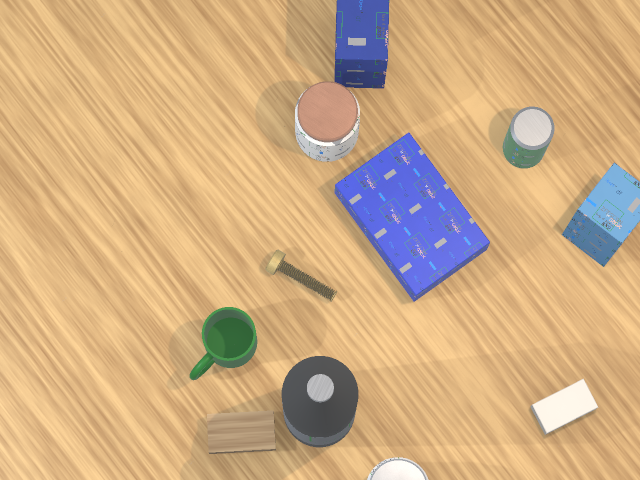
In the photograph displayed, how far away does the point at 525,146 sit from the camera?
313.5 cm

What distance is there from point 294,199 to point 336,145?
12.8cm

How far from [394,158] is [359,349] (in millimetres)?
240

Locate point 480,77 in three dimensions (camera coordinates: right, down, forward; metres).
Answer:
(0.201, -0.204, 3.282)

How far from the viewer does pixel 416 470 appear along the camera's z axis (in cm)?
311.0

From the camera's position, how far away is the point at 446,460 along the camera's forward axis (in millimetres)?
3210

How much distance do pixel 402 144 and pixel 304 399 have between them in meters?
0.411

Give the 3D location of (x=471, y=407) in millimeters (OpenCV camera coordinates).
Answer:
(186, 206, 3220)

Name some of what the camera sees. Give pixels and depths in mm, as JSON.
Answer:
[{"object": "jar", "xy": [327, 121], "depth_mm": 3140}, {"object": "can", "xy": [528, 137], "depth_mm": 3135}]

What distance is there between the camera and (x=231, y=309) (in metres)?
3.150

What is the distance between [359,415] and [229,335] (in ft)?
0.616

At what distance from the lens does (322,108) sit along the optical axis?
123.71 inches

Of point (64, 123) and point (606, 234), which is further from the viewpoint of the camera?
point (64, 123)

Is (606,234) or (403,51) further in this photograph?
(403,51)

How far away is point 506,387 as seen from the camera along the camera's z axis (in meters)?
3.224

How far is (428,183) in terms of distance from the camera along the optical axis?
3.196 metres

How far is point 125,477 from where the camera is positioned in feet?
10.516
